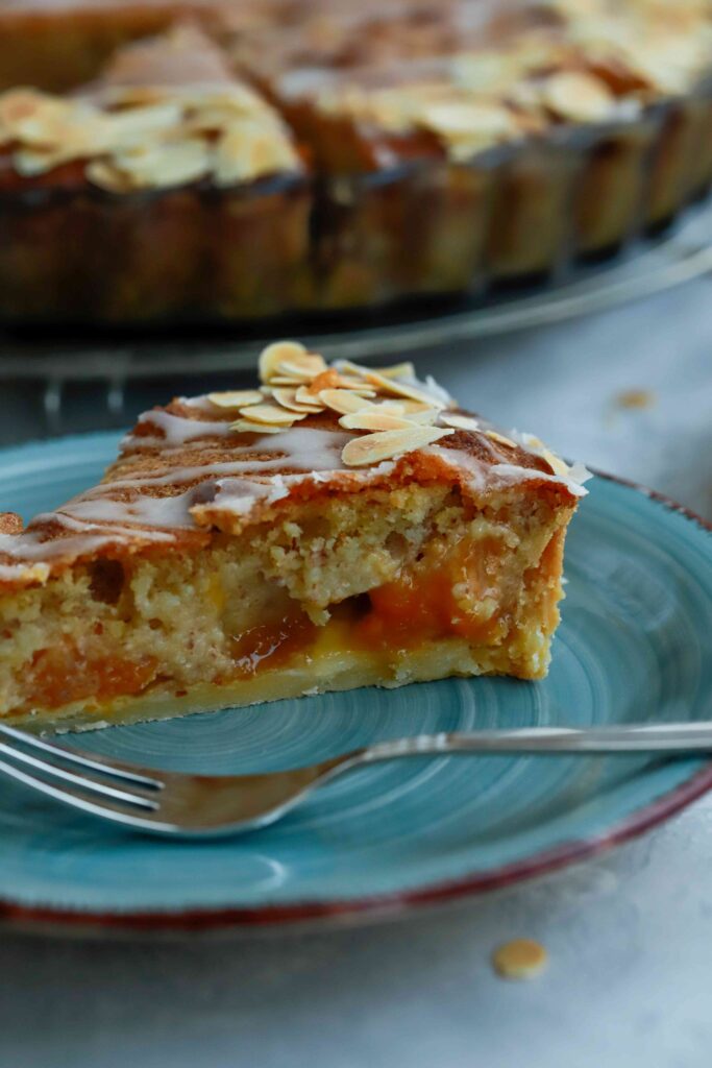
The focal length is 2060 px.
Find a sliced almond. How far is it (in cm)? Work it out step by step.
Location: (389, 444)
Opposite edges: (342, 456), (451, 431)
Apparent span = √((451 - 342)² + (456 - 431)²) = 112 px
True span ≈ 1.7 cm
Depth = focal length × true span / apparent span = 2060 × 1.7 / 112 = 31.3 cm
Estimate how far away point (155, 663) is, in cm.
30.8
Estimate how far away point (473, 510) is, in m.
0.31
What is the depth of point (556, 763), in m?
0.28
